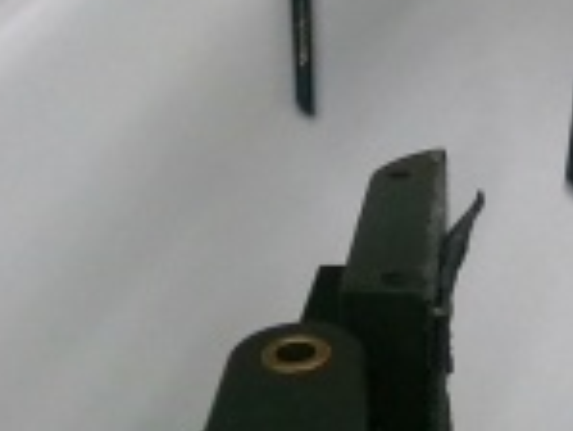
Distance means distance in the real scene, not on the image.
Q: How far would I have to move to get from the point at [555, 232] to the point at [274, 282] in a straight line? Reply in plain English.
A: Straight line: 7.5 cm.
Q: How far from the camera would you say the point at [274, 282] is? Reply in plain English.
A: Somewhere near 21.6 cm.
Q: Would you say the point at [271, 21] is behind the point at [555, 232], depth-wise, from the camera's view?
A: yes
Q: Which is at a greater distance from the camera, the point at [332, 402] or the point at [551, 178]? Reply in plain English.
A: Probably the point at [551, 178].
